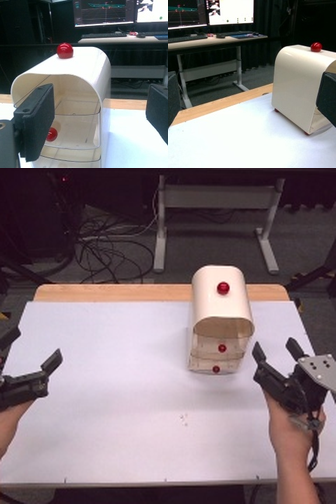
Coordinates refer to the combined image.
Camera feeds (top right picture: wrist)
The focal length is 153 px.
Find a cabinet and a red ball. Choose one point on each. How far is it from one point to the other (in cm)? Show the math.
Cabinet: pixel (302, 83), depth ≈ 37.8 cm
Red ball: pixel (316, 47), depth ≈ 37.2 cm
Gap across the image ≈ 9.6 cm
Depth gap = 37.8 - 37.2 = 0.6 cm
Total distance = sqrt(gap across the image^2 + depth gap^2) = sqrt(9.6^2 + 0.6^2) = 9.6 cm
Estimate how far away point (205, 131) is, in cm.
43.3
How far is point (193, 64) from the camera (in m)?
2.119
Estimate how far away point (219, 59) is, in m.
2.311
